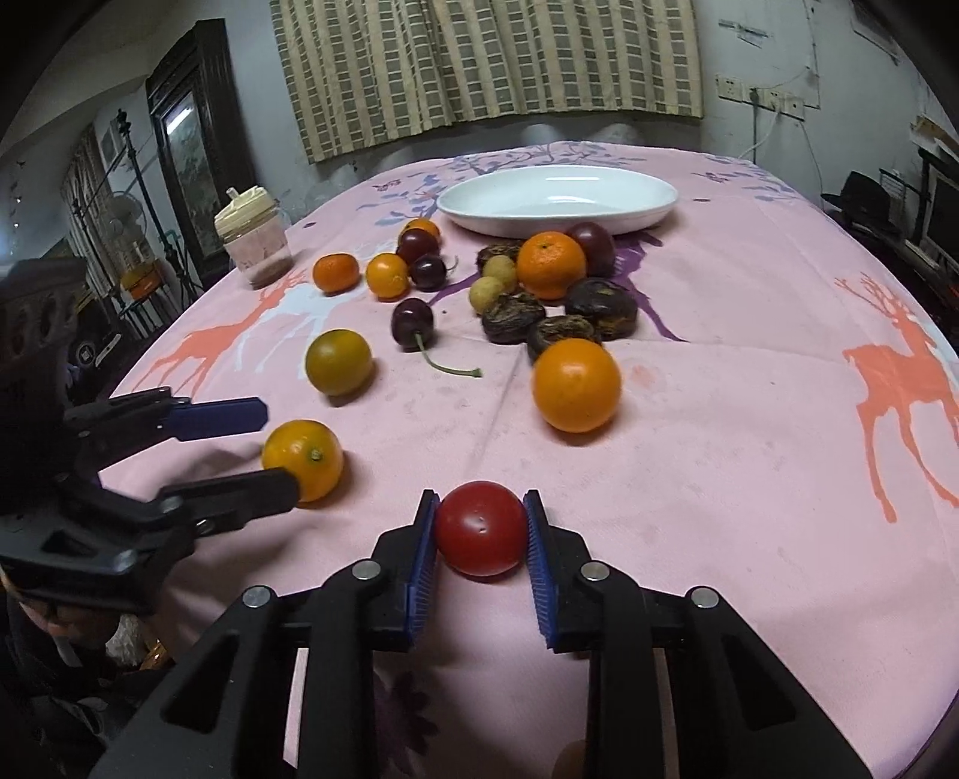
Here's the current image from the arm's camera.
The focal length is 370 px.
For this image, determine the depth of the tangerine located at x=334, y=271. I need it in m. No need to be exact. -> 0.29 m.
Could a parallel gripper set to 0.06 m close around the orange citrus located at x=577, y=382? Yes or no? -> Yes.
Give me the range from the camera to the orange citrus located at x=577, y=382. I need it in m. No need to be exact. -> 0.13 m.
